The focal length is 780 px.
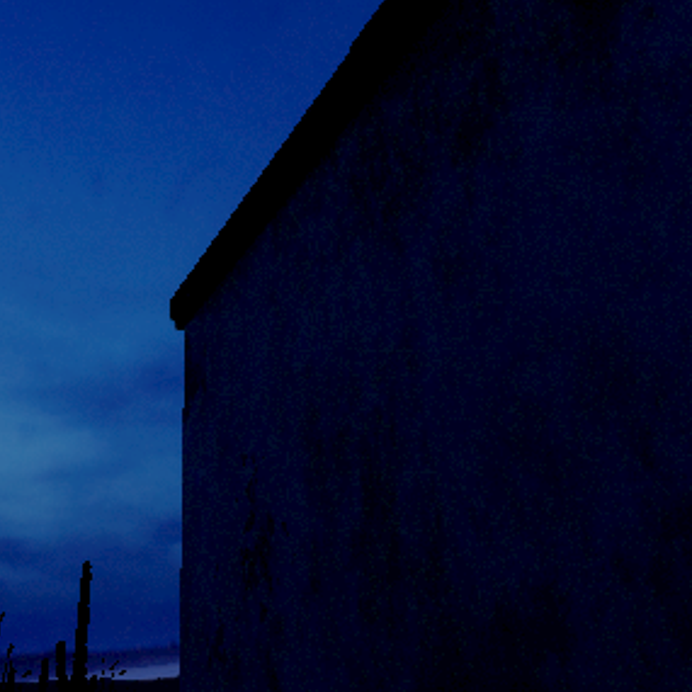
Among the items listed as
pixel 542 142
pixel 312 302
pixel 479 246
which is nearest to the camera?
pixel 542 142

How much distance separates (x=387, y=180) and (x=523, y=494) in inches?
60.6

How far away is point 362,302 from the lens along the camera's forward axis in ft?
11.4

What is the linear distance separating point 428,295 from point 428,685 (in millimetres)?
1342

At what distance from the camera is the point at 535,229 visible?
97.0 inches

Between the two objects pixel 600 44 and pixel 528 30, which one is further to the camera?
pixel 528 30

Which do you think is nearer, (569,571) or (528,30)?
(569,571)

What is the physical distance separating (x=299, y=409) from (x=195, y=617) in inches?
70.6

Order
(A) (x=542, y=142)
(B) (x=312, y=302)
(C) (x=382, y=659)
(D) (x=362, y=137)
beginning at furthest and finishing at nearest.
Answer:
(B) (x=312, y=302) → (D) (x=362, y=137) → (C) (x=382, y=659) → (A) (x=542, y=142)

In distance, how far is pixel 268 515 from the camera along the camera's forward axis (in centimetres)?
419

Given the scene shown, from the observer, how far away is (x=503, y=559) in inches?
99.0

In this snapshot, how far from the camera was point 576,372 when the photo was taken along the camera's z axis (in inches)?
89.4

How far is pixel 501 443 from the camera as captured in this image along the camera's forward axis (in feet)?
8.39

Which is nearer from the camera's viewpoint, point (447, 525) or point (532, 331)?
point (532, 331)

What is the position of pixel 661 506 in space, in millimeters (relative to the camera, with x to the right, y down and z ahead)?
(795, 382, 1987)

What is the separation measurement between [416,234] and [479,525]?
45.2 inches

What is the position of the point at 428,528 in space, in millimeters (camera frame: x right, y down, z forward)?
(308, 620, 2891)

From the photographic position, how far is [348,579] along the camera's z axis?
3383 mm

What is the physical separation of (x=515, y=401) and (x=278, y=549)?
6.35 feet

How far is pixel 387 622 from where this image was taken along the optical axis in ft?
10.1

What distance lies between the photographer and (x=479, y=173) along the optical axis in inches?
109

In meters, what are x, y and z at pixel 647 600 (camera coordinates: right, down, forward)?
(0.76, 0.61, 2.02)

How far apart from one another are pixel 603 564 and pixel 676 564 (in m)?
0.24
